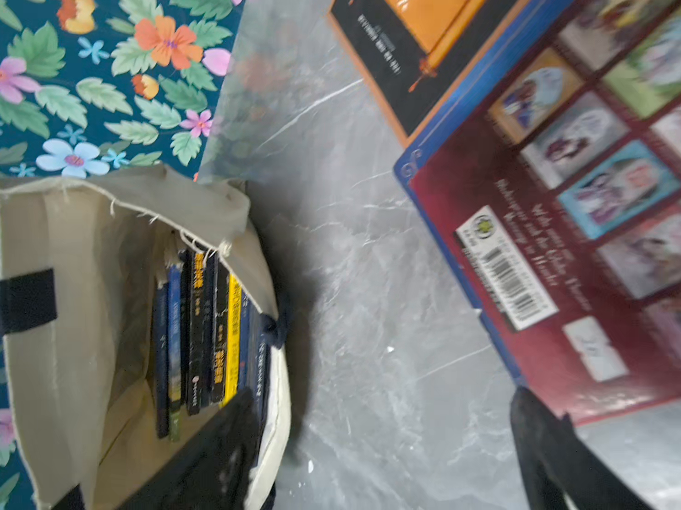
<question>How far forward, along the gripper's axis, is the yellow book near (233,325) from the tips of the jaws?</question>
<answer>~20.6 centimeters.</answer>
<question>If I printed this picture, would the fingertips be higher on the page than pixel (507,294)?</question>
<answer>No.</answer>
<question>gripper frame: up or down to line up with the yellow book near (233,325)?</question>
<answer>Down.</answer>
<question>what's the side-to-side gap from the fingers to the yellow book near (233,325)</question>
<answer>Left by 16.5 centimeters.</answer>
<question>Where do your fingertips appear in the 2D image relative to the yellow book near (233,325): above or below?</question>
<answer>Below.</answer>
